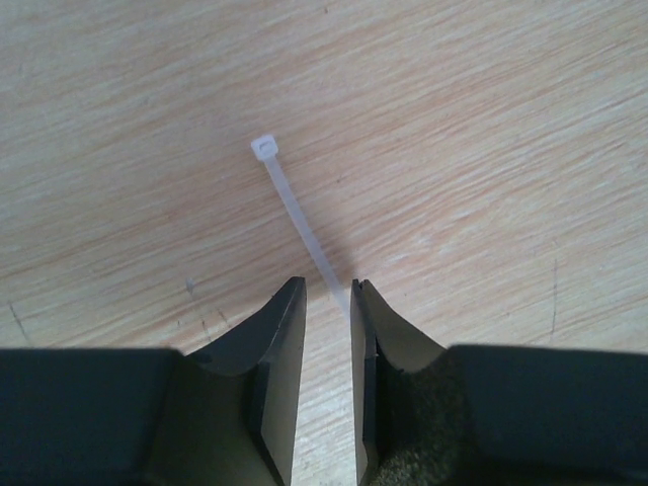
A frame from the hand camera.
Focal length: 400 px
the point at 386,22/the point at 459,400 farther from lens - the point at 386,22
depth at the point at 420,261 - 0.16 metres
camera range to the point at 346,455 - 0.17 metres
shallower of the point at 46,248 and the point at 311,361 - the point at 46,248
